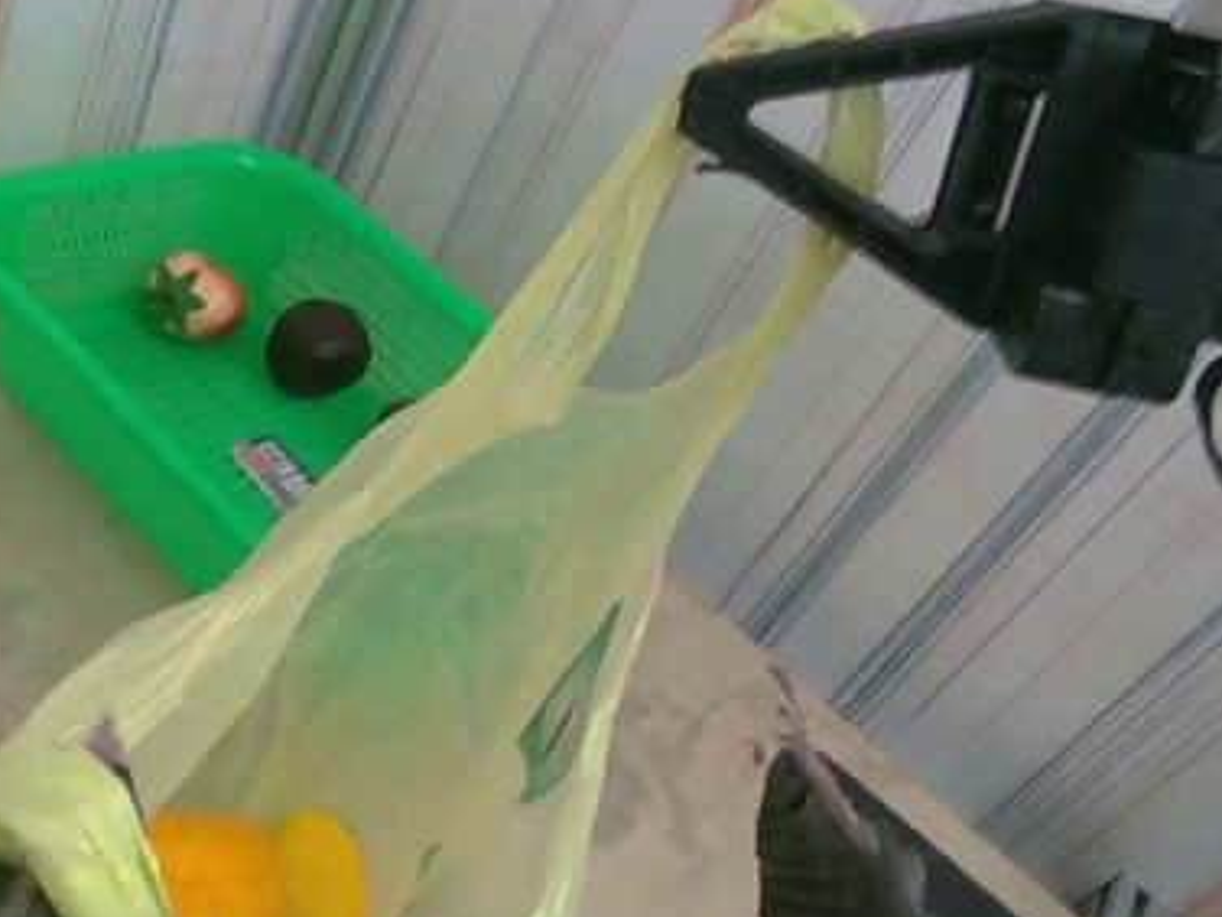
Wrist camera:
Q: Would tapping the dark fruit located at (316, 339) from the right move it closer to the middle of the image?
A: No.
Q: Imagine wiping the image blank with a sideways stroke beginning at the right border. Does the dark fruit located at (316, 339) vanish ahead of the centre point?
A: No.
